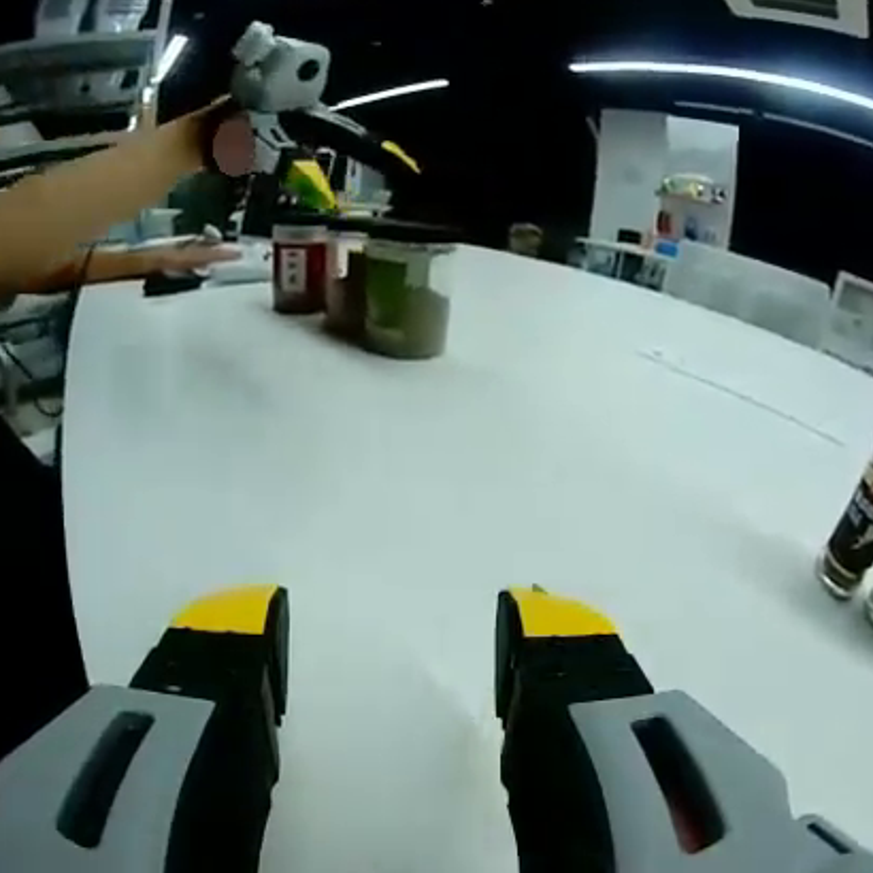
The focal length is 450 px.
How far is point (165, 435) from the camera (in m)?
0.267
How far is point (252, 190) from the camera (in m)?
0.988
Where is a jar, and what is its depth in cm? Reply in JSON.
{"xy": [407, 252], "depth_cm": 38.2}
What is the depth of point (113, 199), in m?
0.310
